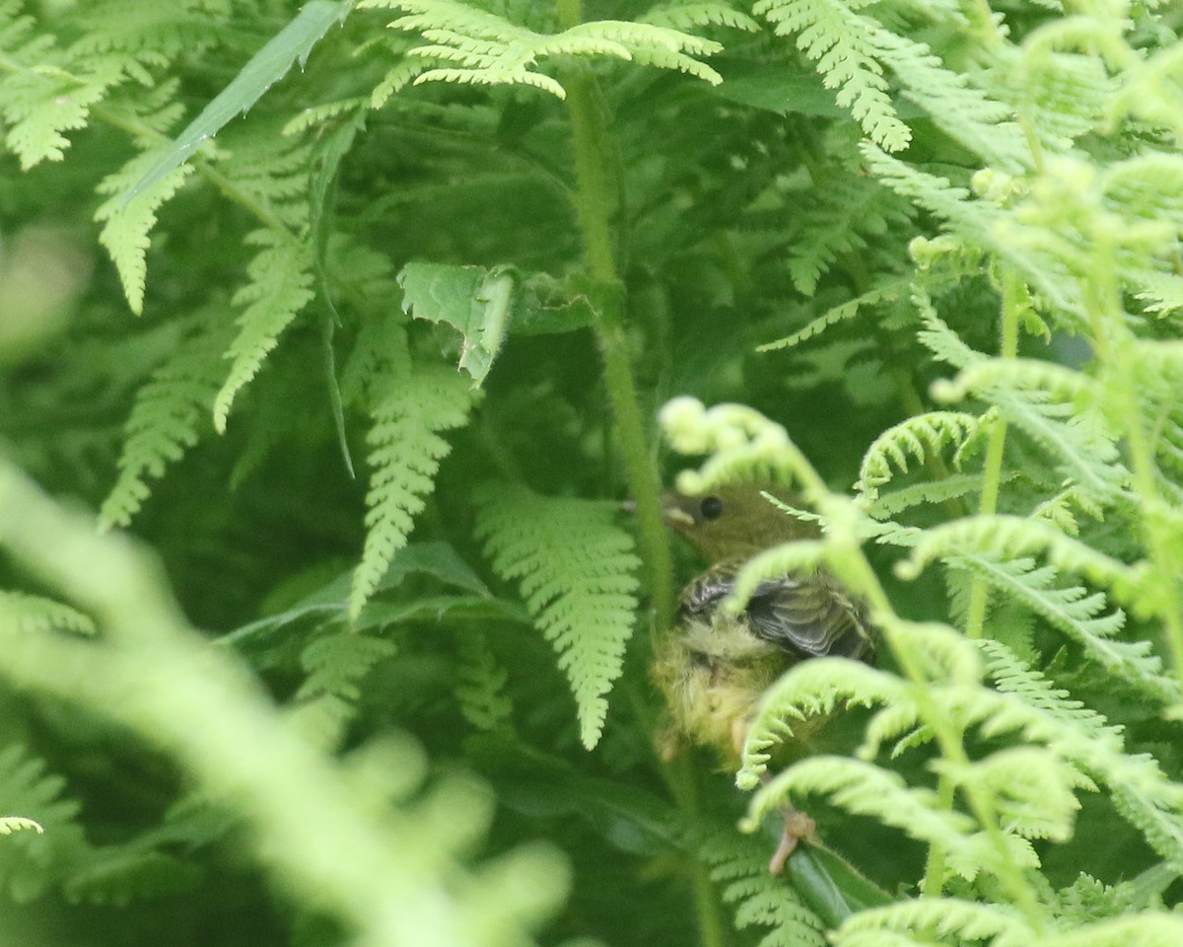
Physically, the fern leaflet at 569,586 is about 0.060 metres in length.
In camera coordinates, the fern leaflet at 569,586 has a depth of 0.485 metres.
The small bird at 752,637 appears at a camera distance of 0.570 metres.
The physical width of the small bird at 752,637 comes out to 0.054 metres.
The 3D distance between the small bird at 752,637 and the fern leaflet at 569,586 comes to 0.100 metres.
